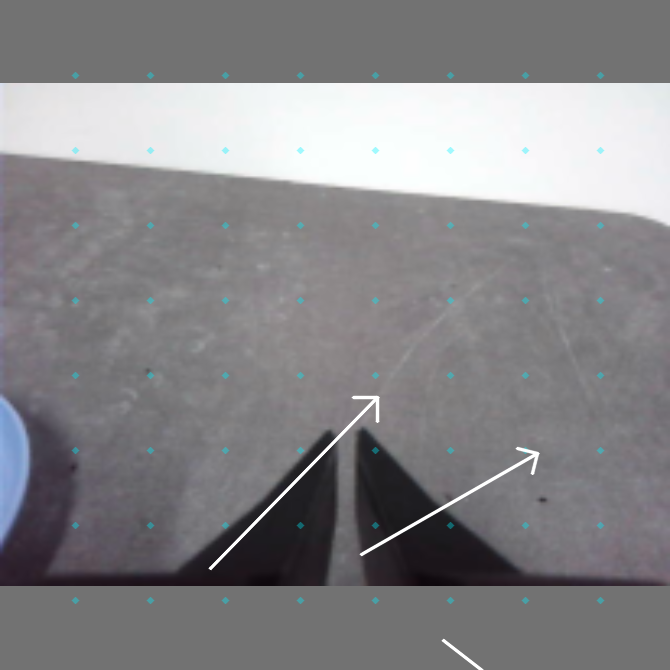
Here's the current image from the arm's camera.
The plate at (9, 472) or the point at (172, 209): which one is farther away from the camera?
point at (172, 209)
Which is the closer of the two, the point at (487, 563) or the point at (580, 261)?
point at (487, 563)
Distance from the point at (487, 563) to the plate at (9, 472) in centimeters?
24.0
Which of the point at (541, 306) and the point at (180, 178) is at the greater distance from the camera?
point at (180, 178)
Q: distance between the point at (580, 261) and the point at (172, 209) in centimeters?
48.1
